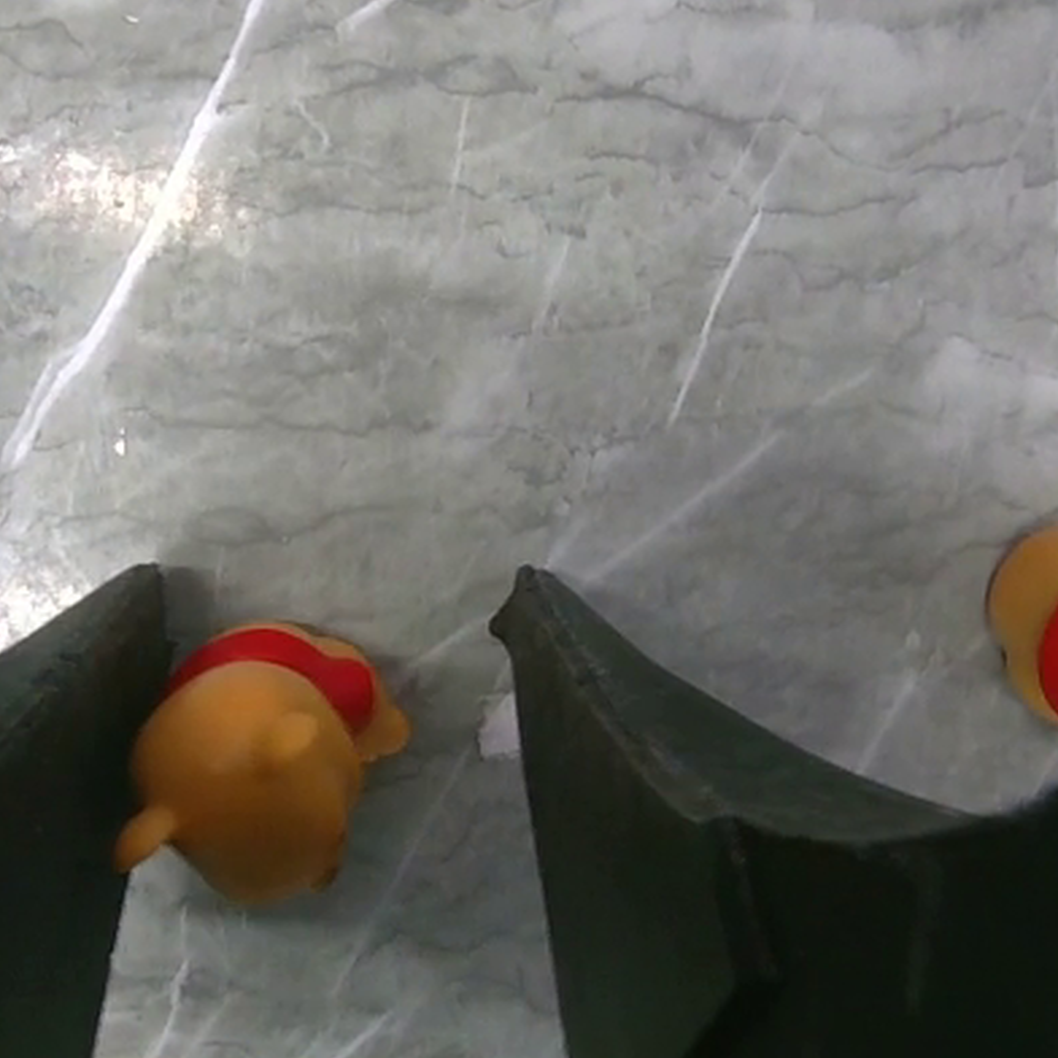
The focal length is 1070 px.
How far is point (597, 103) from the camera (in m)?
0.147
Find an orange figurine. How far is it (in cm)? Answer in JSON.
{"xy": [265, 730], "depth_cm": 11.5}
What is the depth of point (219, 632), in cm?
15.3
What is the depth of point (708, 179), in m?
0.147
